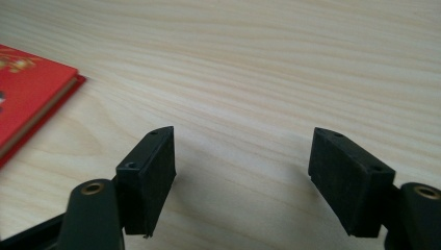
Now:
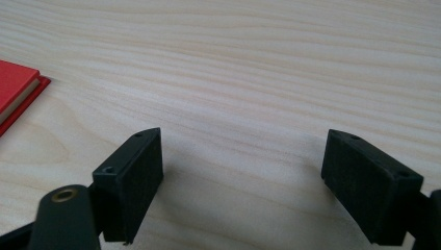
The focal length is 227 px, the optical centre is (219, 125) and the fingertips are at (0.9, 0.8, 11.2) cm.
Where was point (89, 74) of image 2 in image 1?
[122, 75]
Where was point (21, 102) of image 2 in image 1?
[60, 98]
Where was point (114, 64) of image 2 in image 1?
[145, 67]
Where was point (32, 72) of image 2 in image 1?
[71, 70]
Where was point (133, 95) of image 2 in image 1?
[161, 96]
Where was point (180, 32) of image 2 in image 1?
[207, 41]
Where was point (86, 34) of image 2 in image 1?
[121, 39]
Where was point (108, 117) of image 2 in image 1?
[137, 115]
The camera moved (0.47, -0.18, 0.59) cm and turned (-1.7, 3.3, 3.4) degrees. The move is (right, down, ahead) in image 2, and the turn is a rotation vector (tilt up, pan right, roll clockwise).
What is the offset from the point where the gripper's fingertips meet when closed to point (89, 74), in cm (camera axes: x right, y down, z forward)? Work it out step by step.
In image 1: (122, 75)
Lens distortion: small
Corrected for the turn = (122, 75) rotated by (1.7, -3.3, -3.4) degrees = (102, 73)
Shift in x = 102 - 89 = 13 px
Pixels from centre = 102 - 219 = -117 px
Depth = (focal length * move right - pixels from centre * move ahead) / shift = (227 * 0.47 - (-117) * 0.59) / 13 = (106.69 - (-69.03)) / 13 = 175.72 / 13 = 13.5 cm
Right of the camera = (x - centre x) * depth / focal length = (89 - 219) * 13.5 / 227 = -7.7 cm
Down from the camera = (y - centre y) * depth / focal length = (74 - 125) * 13.5 / 227 = -3.0 cm
From the fingertips = (right, down, depth) - fingertips = (-7.7, -3.0, 13.5) - (0.9, 0.8, 11.2) = (-8.6, -3.8, 2.3) cm
Between the fingers? no
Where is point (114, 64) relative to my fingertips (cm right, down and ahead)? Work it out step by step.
In image 1: (145, 67)
Lens distortion: small
Corrected for the turn = (145, 67) rotated by (1.7, -3.3, -3.4) degrees = (126, 63)
Shift in x = 126 - 114 = 12 px
Pixels from centre = 126 - 219 = -93 px
Depth = (focal length * move right - pixels from centre * move ahead) / shift = (227 * 0.47 - (-93) * 0.59) / 12 = (106.69 - (-54.87)) / 12 = 161.56 / 12 = 13.5 cm
Right of the camera = (x - centre x) * depth / focal length = (114 - 219) * 13.5 / 227 = -6.2 cm
Down from the camera = (y - centre y) * depth / focal length = (64 - 125) * 13.5 / 227 = -3.6 cm
From the fingertips = (right, down, depth) - fingertips = (-6.2, -3.6, 13.5) - (0.9, 0.8, 11.2) = (-7.1, -4.4, 2.3) cm
Between the fingers? no
